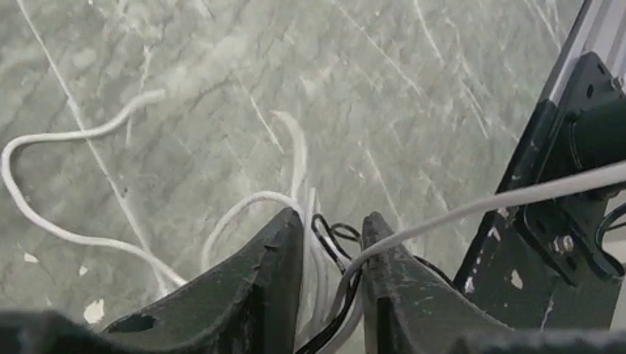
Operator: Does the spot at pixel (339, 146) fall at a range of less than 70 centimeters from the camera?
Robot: Yes
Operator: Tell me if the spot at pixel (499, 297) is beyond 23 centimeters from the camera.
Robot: Yes
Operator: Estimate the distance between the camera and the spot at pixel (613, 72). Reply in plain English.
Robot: I'd estimate 47.0 centimeters.
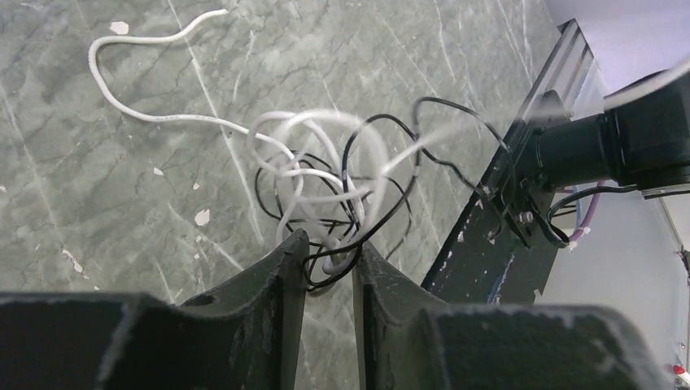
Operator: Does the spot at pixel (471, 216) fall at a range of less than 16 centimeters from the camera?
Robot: No
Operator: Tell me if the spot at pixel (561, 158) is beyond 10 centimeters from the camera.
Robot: Yes
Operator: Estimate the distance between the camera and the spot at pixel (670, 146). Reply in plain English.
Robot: I'd estimate 25.5 centimeters.
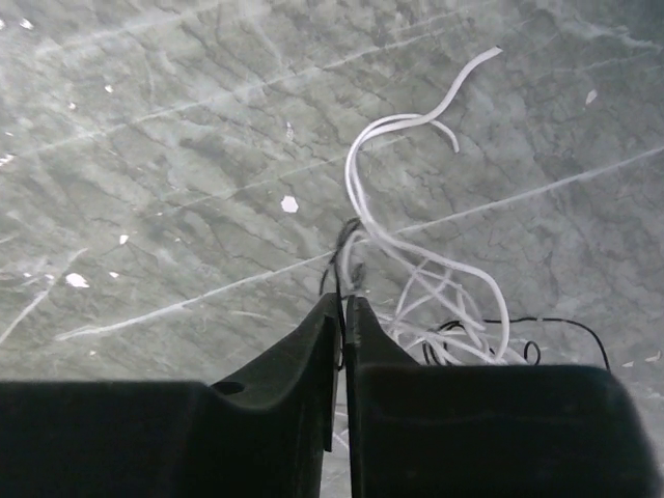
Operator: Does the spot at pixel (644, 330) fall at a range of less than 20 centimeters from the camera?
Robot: No
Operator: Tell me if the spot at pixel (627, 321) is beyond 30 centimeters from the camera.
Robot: No
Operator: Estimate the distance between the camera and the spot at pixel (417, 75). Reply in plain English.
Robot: I'd estimate 16.7 centimeters.
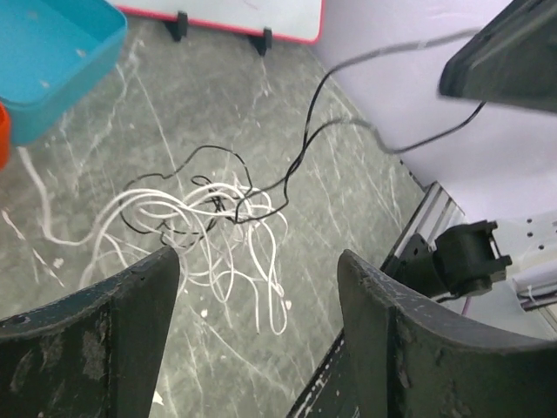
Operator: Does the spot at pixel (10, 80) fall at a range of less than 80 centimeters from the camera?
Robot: Yes
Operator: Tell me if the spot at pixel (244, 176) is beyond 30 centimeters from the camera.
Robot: Yes
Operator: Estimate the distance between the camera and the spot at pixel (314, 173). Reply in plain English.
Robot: I'd estimate 57.5 centimeters.
